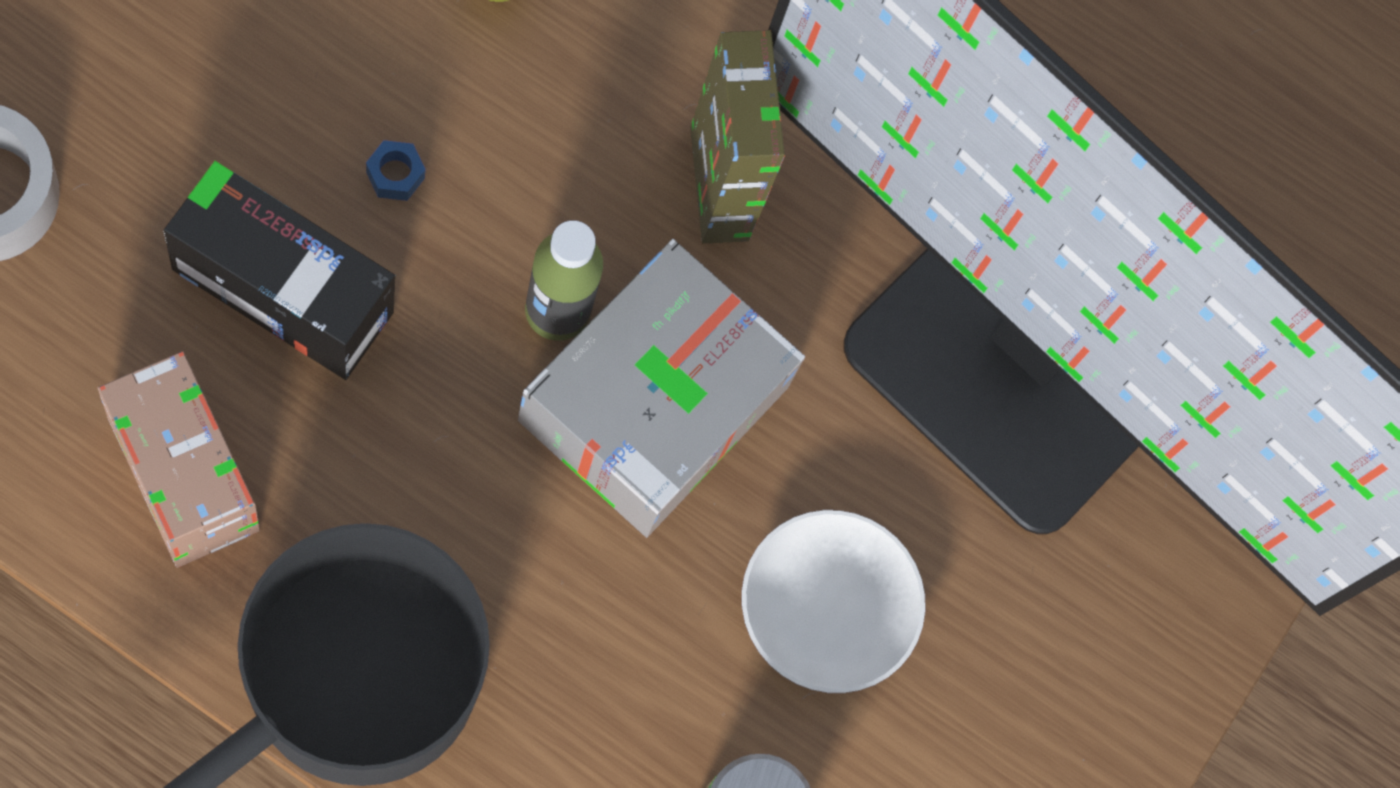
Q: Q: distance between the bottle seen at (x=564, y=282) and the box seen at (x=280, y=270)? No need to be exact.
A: About 0.2 metres, straight-line.
